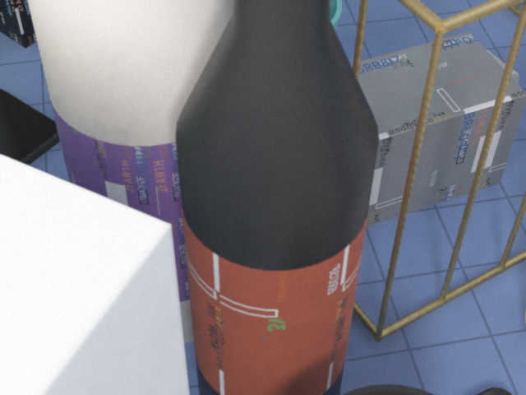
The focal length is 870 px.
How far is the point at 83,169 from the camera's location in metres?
0.39

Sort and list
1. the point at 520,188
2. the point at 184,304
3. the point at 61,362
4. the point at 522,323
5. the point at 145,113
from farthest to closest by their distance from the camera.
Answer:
the point at 520,188
the point at 522,323
the point at 184,304
the point at 145,113
the point at 61,362

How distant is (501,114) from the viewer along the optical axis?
1.660 ft

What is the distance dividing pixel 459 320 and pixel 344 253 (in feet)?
0.59

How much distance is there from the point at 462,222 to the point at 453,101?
88 mm

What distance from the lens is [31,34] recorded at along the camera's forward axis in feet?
2.11

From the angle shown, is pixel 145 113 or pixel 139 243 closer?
pixel 139 243

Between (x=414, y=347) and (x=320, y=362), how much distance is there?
107mm

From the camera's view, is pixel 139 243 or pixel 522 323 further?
pixel 522 323

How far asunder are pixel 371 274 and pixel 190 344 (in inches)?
4.52

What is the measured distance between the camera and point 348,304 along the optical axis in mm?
373

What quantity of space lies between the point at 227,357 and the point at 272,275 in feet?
0.23

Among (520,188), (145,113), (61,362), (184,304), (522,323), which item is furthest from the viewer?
(520,188)

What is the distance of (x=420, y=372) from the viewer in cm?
46.8

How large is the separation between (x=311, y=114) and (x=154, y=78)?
0.257 ft

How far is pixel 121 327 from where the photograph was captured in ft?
0.55

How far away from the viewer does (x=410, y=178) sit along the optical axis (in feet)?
1.25

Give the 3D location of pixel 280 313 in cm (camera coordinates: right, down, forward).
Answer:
(0.7, 4.6, 34.6)

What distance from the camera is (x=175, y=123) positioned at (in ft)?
1.17

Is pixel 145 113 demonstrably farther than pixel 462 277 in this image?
No

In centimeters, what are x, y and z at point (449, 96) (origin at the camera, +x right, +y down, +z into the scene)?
(10.7, -5.8, 50.0)

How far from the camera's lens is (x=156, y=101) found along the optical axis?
0.34m

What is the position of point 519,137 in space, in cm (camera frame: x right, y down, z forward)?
(17.5, -4.0, 58.8)
